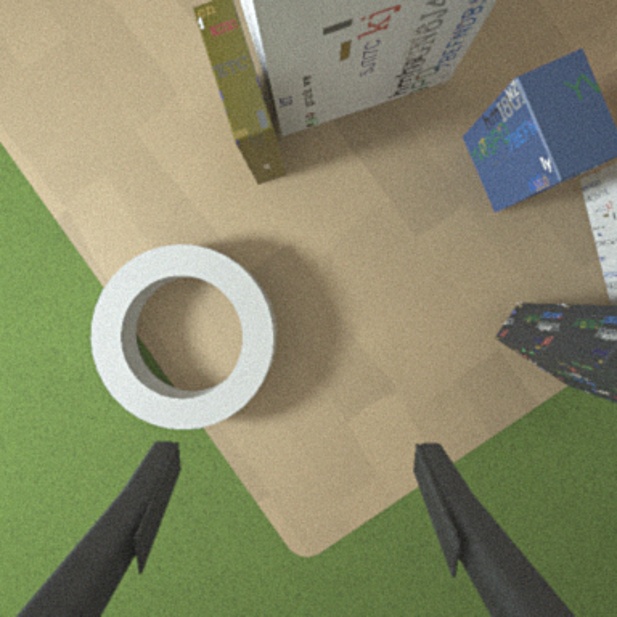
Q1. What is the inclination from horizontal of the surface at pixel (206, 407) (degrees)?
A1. About 0°.

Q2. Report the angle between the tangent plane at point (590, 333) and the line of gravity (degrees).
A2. About 0°.

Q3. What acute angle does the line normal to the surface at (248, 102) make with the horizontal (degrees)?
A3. About 90°.

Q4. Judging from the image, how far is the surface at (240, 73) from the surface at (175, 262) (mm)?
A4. About 115 millimetres.

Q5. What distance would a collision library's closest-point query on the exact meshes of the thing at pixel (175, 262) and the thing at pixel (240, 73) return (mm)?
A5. About 51 millimetres.

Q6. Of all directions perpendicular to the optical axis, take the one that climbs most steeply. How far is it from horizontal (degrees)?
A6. About 2°.

